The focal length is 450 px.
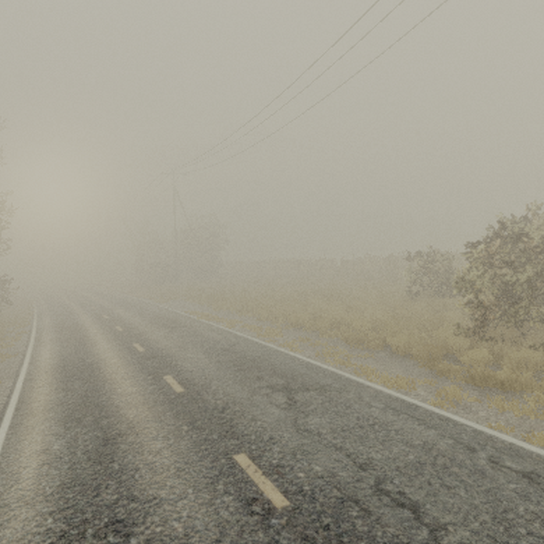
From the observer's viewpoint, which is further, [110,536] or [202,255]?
[202,255]

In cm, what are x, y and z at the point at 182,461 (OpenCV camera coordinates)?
(-139, 277, 697)

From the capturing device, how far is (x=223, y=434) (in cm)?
777

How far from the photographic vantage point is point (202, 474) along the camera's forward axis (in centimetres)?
652

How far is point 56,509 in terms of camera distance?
600cm

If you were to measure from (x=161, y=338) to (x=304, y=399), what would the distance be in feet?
28.8

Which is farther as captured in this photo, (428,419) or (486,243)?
(486,243)

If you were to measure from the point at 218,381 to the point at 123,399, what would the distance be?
7.09 feet

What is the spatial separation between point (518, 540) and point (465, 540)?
48 centimetres

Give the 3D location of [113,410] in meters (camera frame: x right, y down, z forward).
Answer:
(-3.32, 2.83, 9.37)

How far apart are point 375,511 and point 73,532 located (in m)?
3.50

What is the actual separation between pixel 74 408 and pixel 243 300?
46.0 feet

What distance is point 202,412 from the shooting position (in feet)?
29.0

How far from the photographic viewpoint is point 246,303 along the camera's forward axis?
917 inches

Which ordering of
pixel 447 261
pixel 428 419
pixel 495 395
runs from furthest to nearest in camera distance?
pixel 447 261 → pixel 495 395 → pixel 428 419

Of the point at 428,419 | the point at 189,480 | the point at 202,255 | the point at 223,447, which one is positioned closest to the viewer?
the point at 189,480

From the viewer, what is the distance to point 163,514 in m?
5.69

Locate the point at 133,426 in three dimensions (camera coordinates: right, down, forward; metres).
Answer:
(-2.62, 2.81, 8.46)

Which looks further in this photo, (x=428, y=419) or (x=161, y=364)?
(x=161, y=364)

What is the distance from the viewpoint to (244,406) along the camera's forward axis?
29.5 feet

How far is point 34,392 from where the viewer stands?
1142 centimetres

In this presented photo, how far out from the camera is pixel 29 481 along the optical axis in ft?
22.3
